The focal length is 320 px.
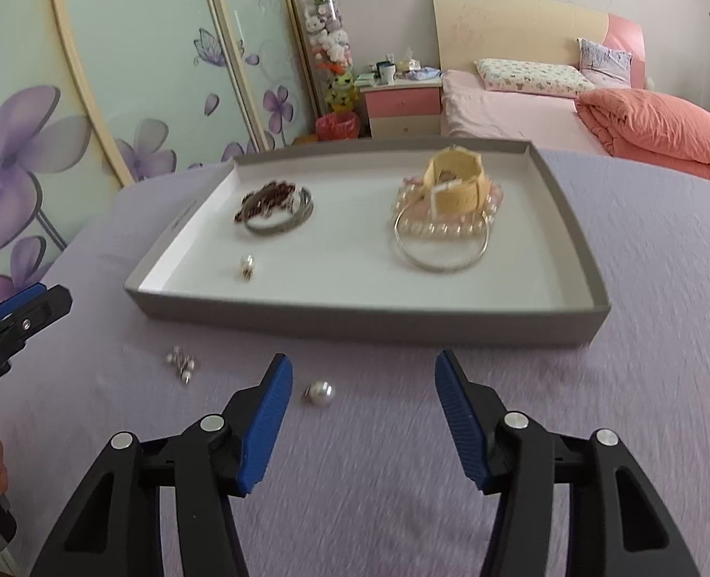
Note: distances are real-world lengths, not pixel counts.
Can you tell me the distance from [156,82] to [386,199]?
1.053 meters

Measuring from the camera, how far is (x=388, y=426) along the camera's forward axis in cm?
14.9

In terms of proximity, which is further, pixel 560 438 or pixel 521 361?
pixel 521 361

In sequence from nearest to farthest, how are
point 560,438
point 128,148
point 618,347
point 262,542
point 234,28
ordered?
point 560,438 → point 262,542 → point 618,347 → point 128,148 → point 234,28

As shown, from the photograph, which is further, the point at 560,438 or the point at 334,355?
the point at 334,355

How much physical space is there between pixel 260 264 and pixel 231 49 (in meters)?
1.400

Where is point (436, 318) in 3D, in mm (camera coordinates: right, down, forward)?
(39, 15, 152)

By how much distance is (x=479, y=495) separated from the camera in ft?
0.384

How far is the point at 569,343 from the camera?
0.495 ft

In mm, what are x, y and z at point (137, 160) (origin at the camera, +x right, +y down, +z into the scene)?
(-677, -386, 779)

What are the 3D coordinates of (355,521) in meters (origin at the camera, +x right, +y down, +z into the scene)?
(-0.001, 0.106, 0.119)

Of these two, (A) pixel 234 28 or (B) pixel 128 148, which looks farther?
(A) pixel 234 28

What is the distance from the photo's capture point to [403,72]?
160.2cm

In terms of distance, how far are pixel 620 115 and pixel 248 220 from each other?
120.1 centimetres

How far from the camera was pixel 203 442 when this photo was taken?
68mm

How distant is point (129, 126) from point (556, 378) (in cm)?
111.8

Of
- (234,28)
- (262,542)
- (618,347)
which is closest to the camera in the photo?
(262,542)

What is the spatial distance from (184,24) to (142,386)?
1325 millimetres

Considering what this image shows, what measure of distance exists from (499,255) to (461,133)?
1.039 m

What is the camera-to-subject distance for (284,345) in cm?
19.3

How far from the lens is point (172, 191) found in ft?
1.303

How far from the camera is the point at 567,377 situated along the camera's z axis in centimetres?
14.3

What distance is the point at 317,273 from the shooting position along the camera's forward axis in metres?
0.228
